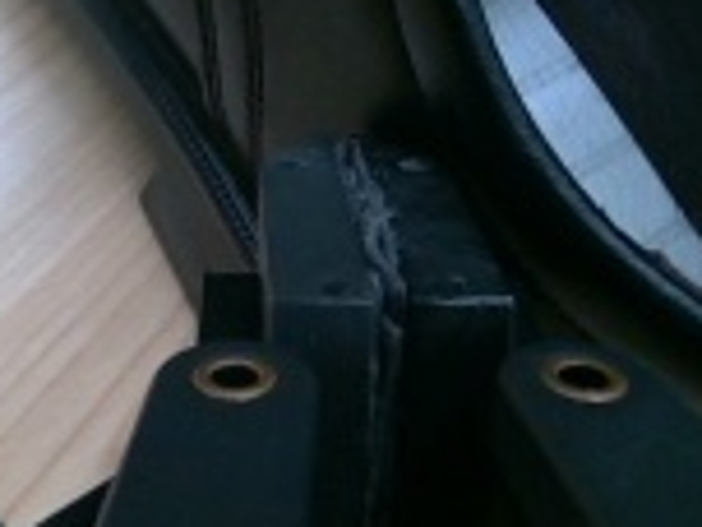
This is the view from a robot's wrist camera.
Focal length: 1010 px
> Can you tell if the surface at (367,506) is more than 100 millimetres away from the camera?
No.
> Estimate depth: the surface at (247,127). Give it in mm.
Roughly 133 millimetres.
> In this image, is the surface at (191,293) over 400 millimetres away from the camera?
No.
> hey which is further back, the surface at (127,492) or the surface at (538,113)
The surface at (538,113).
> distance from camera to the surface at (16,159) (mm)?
Roughly 153 millimetres.
